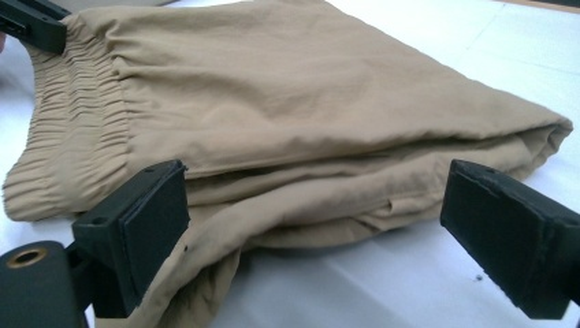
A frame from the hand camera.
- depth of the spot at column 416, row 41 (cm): 28.6
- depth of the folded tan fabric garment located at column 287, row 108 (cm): 19.8
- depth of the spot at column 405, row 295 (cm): 12.3
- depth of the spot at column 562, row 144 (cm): 18.3
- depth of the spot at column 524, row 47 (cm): 27.4
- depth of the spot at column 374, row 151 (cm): 16.5
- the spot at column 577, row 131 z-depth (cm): 19.1
